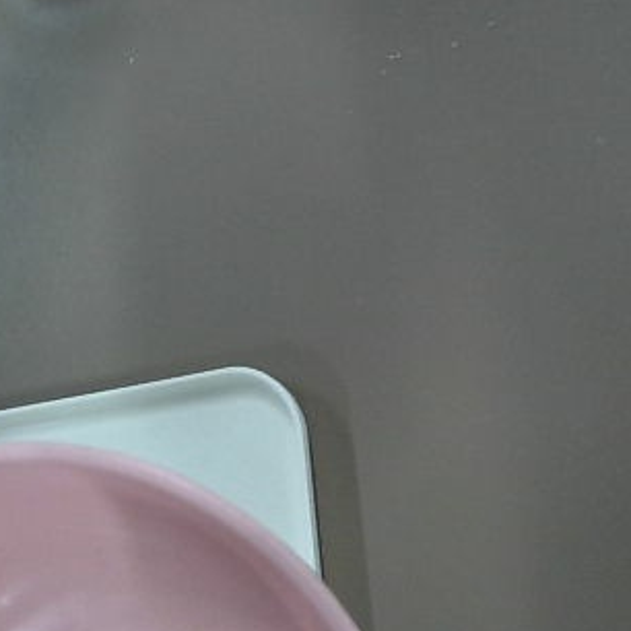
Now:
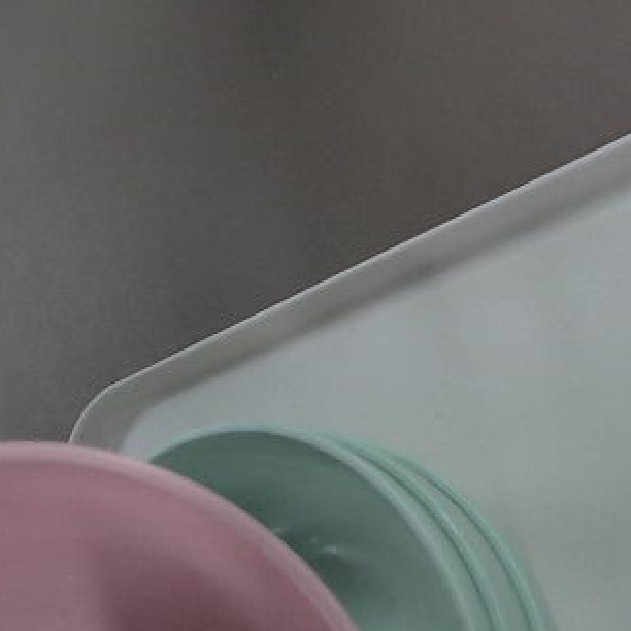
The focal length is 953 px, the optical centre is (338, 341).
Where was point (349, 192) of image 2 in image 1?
[24, 342]
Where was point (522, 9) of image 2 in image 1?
[145, 248]
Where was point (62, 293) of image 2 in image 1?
out of view
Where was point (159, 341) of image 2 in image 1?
out of view
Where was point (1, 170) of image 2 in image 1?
out of view
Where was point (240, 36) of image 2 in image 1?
out of view
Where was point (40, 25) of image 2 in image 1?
out of view
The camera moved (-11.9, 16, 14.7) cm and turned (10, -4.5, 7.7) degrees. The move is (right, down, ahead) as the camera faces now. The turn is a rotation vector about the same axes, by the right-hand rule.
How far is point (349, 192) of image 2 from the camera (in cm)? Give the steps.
Same point in image 1: (24, 342)
Lens distortion: small
Corrected for the turn = (24, 342) rotated by (-10, 4.5, -7.7) degrees = (114, 545)
Disparity in y = 545 - 192 = 353 px
Pixels from centre = 545 - 341 = 204 px
Depth = (focal length * move down - pixels from centre * move ahead) / disparity = (953 * 16 - 204 * 14.7) / 353 = (15248 - 2998.8) / 353 = 12249.2 / 353 = 34.7 cm
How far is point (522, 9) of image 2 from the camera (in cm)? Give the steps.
Same point in image 1: (145, 248)
Lens distortion: small
Corrected for the turn = (145, 248) rotated by (-10, 4.5, -7.7) degrees = (222, 436)
Disparity in y = 436 - 9 = 427 px
Pixels from centre = 436 - 341 = 95 px
Depth = (focal length * move down - pixels from centre * move ahead) / disparity = (953 * 16 - 95 * 14.7) / 427 = (15248 - 1396.5) / 427 = 13851.5 / 427 = 32.4 cm
